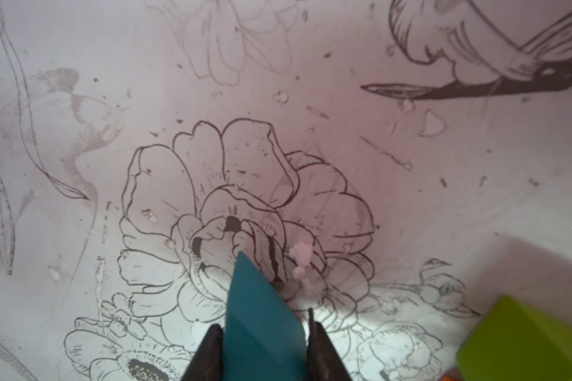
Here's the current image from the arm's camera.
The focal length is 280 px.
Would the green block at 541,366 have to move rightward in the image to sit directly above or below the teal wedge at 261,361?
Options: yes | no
no
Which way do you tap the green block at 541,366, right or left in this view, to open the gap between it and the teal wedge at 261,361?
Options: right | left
right
